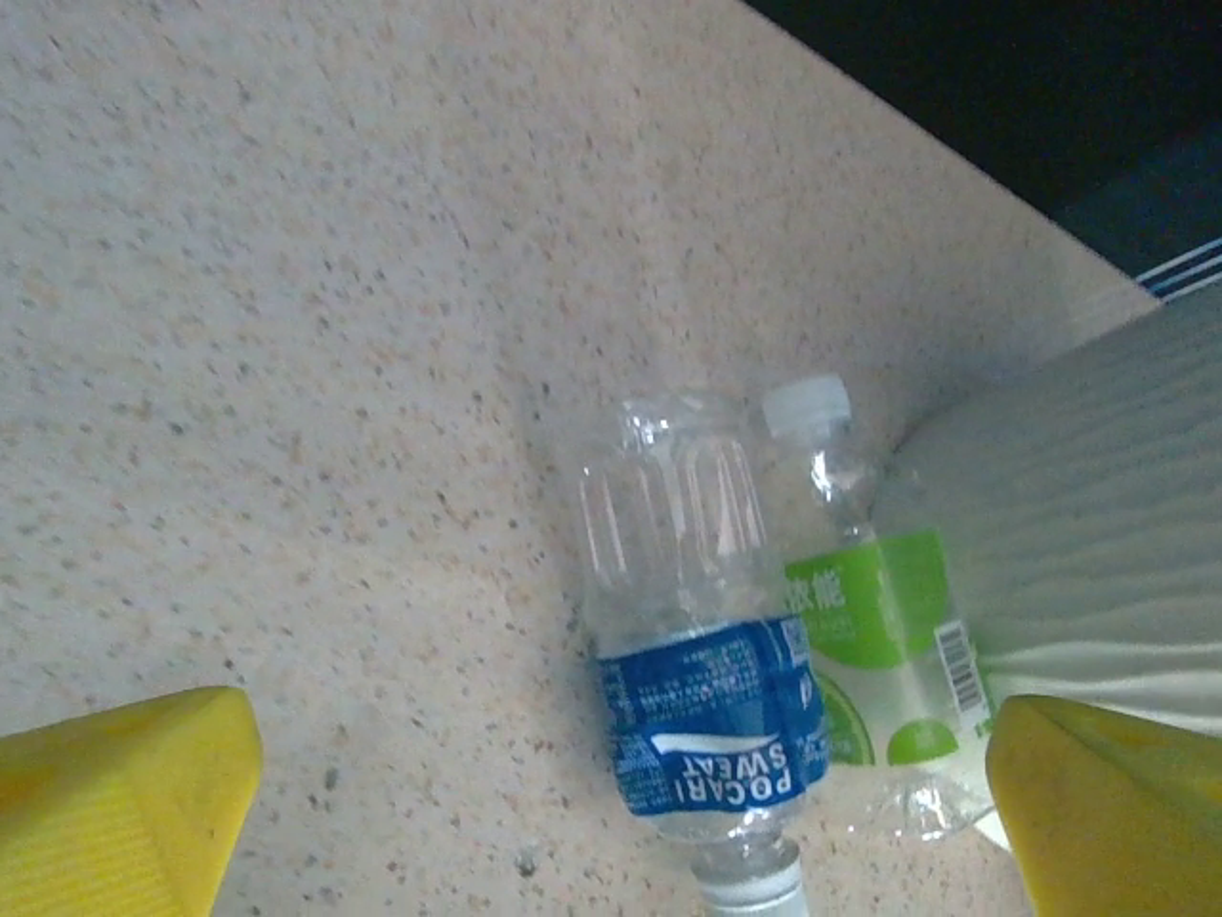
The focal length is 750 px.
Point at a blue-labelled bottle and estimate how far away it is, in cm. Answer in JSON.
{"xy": [715, 705], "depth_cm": 20.3}
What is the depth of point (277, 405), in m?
0.22
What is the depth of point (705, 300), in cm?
32.2
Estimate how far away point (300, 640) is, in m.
0.21
